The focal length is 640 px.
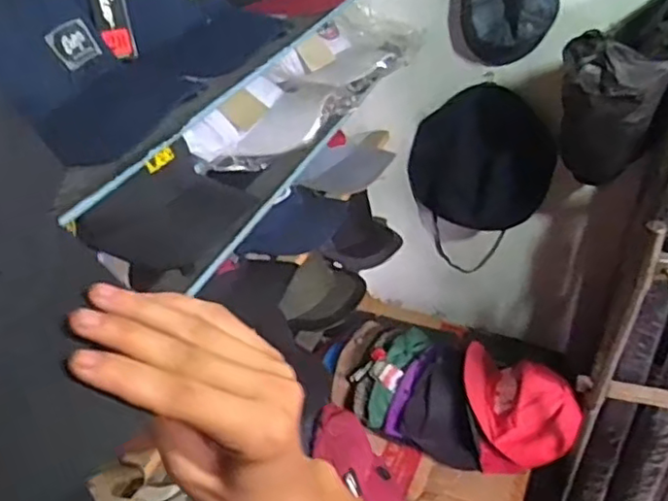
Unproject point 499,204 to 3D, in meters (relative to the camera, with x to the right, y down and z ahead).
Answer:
(0.316, -0.088, 1.225)

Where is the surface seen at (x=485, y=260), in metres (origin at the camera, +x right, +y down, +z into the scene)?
(0.320, 0.022, 1.349)

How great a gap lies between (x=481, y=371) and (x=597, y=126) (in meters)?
0.478

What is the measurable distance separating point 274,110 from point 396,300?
775 mm

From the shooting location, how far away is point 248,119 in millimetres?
803

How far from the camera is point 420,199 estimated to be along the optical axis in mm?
1323

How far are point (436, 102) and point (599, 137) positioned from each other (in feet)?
1.103

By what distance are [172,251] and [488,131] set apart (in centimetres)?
66.5

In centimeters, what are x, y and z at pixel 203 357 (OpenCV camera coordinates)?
(-5.9, 4.9, 29.3)

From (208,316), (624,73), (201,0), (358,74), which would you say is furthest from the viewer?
(358,74)

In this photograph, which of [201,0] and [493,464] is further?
[493,464]

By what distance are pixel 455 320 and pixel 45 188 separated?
1209 millimetres

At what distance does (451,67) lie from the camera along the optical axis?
1.146m

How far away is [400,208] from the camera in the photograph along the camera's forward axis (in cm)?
135.5

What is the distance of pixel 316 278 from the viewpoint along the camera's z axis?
46.80 inches

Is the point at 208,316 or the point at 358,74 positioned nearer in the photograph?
the point at 208,316

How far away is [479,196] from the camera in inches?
47.93

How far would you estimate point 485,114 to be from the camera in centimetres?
113.1

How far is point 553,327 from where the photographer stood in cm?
139.7

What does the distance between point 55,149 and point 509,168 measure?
85.7 cm

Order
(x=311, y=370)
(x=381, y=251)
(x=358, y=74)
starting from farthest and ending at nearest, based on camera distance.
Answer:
(x=381, y=251), (x=311, y=370), (x=358, y=74)

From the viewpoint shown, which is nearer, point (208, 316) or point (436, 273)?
point (208, 316)

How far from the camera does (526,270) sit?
1.333 metres
